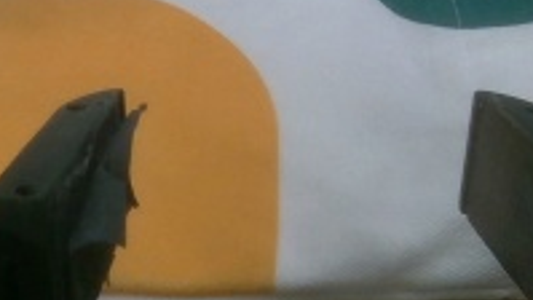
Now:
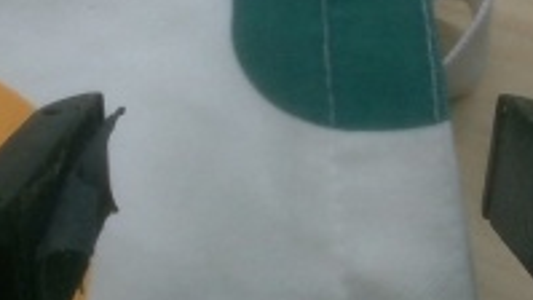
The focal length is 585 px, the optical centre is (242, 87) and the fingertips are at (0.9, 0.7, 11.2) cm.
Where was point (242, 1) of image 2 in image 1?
out of view
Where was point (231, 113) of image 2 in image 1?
[373, 26]
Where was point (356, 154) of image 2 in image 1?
[480, 42]
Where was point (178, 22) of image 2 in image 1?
out of view
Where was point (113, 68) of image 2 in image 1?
[271, 1]
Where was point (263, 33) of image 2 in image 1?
out of view
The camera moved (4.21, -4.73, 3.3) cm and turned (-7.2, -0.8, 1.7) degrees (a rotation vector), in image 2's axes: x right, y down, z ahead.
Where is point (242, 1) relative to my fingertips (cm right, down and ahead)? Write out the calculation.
Same point in image 1: out of view, so can't triangulate
Depth ≈ 16.7 cm
Right of the camera = (x - centre x) * depth / focal length = (242 - 242) * 16.7 / 585 = 0.0 cm
Down from the camera = (y - centre y) * depth / focal length = (1 - 87) * 16.7 / 585 = -2.5 cm
From the fingertips = (right, down, depth) - fingertips = (0.0, -2.5, 16.7) - (0.9, 0.7, 11.2) = (-0.9, -3.2, 5.5) cm
Between the fingers? no
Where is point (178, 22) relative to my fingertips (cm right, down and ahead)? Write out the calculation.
Same point in image 1: out of view, so can't triangulate
Depth ≈ 16.8 cm
Right of the camera = (x - centre x) * depth / focal length = (178 - 242) * 16.8 / 585 = -1.8 cm
Down from the camera = (y - centre y) * depth / focal length = (22 - 87) * 16.8 / 585 = -1.9 cm
From the fingertips = (right, down, depth) - fingertips = (-1.8, -1.9, 16.8) - (0.9, 0.7, 11.2) = (-2.7, -2.6, 5.6) cm
Between the fingers? no
